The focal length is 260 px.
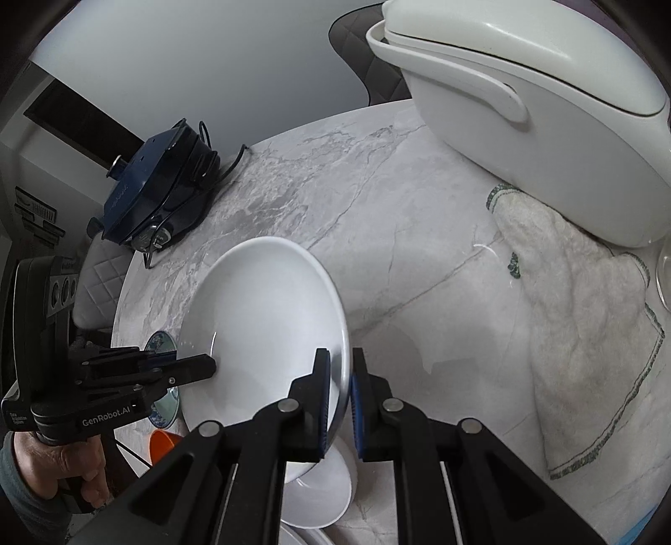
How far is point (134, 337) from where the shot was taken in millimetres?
470

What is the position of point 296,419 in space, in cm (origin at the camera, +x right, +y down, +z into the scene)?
(-1.3, 4.1, 7.4)

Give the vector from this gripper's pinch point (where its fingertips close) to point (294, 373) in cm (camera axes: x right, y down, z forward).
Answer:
(-2.7, 1.4, 2.1)

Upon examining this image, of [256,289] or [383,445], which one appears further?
[256,289]

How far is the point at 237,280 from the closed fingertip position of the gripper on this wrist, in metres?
0.095

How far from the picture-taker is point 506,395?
167 mm

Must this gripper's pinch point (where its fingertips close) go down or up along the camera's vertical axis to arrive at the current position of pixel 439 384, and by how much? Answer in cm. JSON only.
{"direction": "down", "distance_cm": 4.3}

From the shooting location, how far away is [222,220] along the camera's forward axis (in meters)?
0.413

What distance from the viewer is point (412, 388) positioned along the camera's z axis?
20.6cm

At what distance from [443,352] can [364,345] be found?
7.4cm

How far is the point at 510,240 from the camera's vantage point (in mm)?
182

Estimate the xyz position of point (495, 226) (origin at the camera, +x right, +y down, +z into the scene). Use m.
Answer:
(0.157, -0.063, 0.214)

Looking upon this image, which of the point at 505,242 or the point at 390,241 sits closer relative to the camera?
the point at 505,242

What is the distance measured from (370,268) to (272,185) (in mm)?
234

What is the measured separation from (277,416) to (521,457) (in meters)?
0.214

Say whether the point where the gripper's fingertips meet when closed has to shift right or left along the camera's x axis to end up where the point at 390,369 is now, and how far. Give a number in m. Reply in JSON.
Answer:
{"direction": "right", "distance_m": 0.048}

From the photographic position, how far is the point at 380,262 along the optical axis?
0.845ft

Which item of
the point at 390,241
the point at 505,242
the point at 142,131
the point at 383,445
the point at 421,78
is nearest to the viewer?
the point at 383,445

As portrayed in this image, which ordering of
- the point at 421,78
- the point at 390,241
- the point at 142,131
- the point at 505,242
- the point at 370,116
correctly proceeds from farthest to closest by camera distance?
the point at 142,131 → the point at 370,116 → the point at 390,241 → the point at 505,242 → the point at 421,78

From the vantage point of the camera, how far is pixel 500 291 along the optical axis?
0.643ft

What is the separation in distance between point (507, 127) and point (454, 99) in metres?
0.049

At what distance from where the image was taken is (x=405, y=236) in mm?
254

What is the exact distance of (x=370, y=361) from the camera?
0.756 ft

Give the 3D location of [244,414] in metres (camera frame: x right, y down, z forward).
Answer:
(-0.065, 0.088, 0.159)

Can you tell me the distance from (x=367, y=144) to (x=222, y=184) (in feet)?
1.027

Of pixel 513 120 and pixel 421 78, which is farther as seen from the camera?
pixel 421 78

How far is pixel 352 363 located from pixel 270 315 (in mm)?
76
